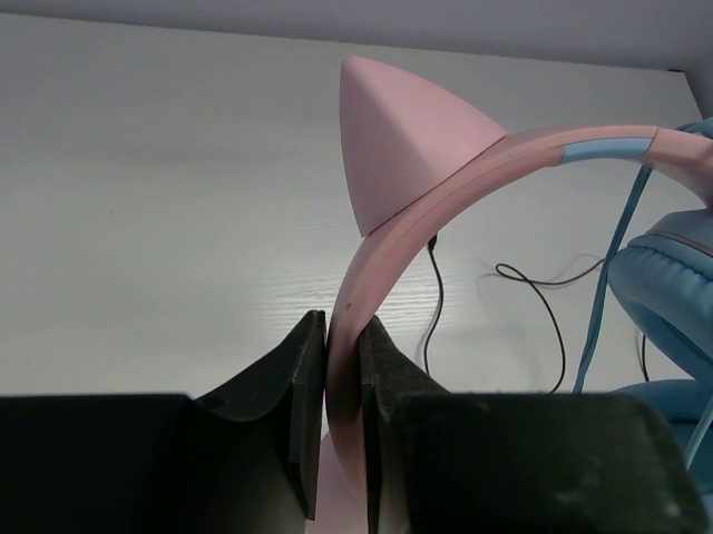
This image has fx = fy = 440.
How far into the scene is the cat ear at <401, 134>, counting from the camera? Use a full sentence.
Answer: The z-distance from the camera to the cat ear at <401, 134> is 108 millimetres.
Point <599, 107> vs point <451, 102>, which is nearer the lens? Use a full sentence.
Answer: Comparing point <599, 107> and point <451, 102>, the smaller distance from the camera belongs to point <451, 102>.
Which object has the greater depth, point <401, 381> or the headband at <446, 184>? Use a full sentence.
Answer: Looking at point <401, 381> and the headband at <446, 184>, the one further back is the headband at <446, 184>.
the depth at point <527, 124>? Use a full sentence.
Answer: Along the camera's viewing axis, point <527, 124> is 554 millimetres out.
